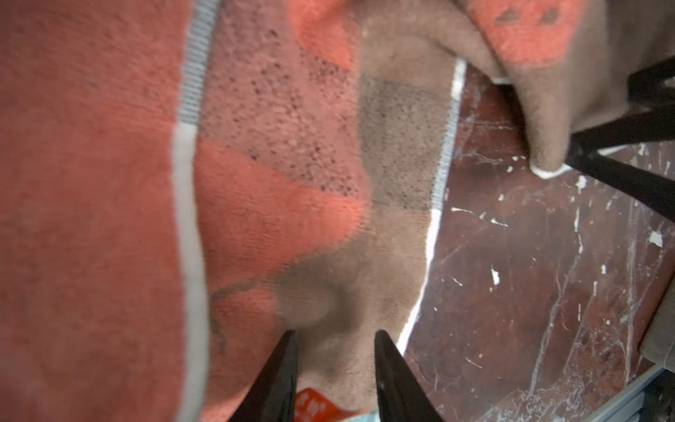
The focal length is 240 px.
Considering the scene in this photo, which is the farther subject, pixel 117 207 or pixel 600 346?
pixel 600 346

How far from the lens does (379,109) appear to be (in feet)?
0.294

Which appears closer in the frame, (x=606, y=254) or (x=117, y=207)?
(x=117, y=207)

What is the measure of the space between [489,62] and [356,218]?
3.17 inches

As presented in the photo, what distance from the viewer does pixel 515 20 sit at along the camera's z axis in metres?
0.082

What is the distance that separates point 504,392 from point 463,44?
0.205m

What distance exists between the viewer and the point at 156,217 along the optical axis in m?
0.069

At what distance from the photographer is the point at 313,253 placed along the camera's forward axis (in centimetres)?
9.1

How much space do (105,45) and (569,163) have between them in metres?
0.195

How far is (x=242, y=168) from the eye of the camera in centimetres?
7.6

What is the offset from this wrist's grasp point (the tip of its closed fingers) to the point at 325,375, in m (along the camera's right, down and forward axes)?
(-0.004, 0.015, 0.007)

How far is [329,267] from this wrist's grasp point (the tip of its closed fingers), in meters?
0.029

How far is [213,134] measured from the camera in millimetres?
71

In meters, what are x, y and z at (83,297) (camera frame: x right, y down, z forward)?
(-0.070, 0.022, 0.065)

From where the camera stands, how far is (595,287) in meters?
0.180

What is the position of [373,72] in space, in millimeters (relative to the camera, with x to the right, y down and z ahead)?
(13, -46, 85)

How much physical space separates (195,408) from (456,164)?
14.1cm

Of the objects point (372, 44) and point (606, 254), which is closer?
point (372, 44)

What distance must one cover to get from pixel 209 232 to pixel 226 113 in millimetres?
35

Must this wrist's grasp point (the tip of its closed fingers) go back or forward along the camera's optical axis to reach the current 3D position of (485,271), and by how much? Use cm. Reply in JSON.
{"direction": "forward", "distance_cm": 4.0}

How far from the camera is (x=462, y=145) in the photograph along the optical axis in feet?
0.368

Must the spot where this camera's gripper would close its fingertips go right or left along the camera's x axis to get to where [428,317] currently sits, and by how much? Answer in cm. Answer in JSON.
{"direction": "right", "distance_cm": 5.0}

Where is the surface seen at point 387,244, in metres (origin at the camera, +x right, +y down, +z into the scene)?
(0.022, 0.014, 0.104)

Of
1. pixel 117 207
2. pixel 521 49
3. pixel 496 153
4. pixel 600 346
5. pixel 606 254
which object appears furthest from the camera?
pixel 600 346

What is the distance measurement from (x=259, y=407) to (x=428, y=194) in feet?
0.308

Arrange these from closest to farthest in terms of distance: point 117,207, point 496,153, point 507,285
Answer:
point 117,207 < point 496,153 < point 507,285

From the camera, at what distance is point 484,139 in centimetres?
11.6
